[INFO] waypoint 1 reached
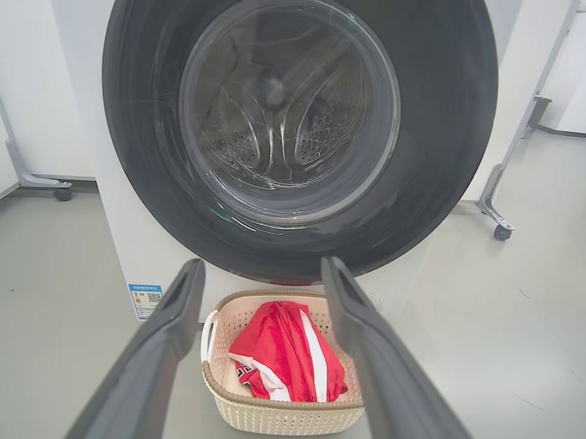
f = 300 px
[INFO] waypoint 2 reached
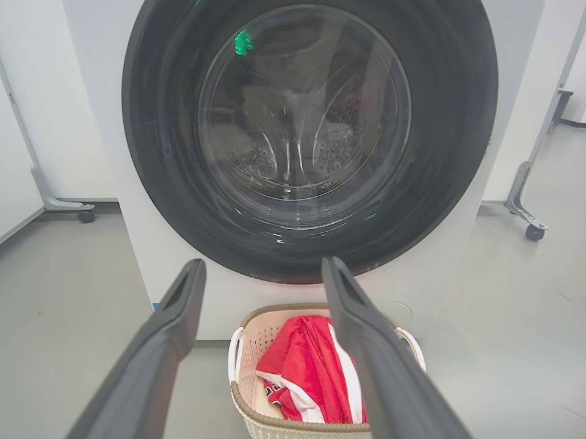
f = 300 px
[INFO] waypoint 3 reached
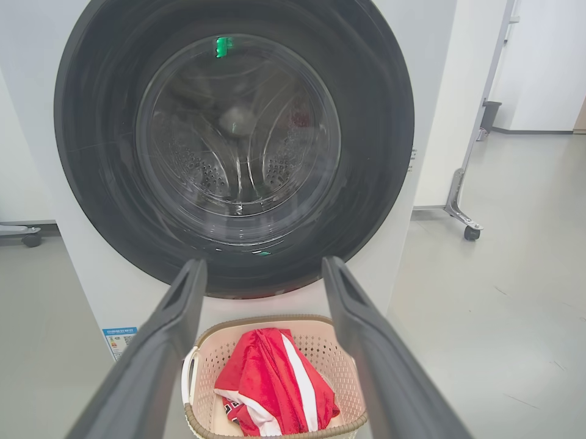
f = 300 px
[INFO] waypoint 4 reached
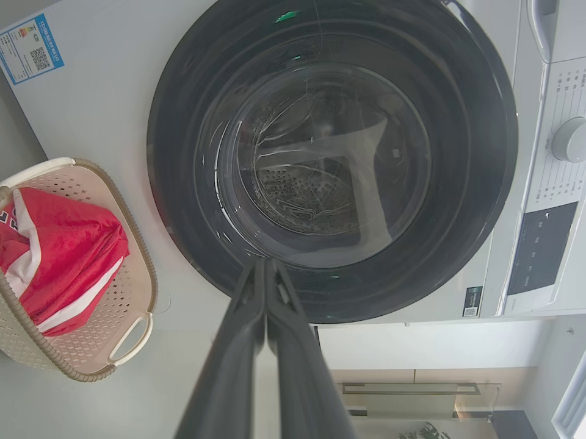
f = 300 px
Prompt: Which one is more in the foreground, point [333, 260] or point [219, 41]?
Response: point [219, 41]

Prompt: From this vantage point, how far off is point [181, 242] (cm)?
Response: 44.8

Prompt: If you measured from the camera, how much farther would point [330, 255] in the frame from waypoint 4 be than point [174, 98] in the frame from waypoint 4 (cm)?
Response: 12.6

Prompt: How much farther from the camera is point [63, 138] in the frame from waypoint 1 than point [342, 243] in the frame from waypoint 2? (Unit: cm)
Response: 46.1

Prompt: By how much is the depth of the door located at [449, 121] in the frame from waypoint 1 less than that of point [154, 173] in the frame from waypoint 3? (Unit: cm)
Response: 6.7

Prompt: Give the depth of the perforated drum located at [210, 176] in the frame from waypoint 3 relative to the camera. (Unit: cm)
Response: 49.1

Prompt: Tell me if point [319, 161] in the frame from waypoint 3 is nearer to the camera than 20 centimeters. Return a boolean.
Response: false

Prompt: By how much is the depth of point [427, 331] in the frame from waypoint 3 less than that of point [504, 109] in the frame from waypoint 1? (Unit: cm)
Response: 24.8

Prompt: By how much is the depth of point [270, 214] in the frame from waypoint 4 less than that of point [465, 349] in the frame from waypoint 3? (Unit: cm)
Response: 30.1

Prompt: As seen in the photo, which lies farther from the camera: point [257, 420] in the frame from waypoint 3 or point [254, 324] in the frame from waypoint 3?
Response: point [254, 324] in the frame from waypoint 3

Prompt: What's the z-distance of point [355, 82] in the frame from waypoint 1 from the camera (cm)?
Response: 44.2

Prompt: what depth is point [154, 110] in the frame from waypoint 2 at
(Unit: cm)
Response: 39.2

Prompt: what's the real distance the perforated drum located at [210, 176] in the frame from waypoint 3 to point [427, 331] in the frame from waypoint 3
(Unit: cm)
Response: 71.8

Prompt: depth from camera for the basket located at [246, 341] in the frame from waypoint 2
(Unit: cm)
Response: 50.7

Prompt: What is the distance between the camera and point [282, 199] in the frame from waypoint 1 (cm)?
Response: 51.8

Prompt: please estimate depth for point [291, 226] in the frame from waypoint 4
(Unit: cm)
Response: 51.2

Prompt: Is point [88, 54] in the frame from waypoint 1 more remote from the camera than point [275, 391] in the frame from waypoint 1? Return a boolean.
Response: false

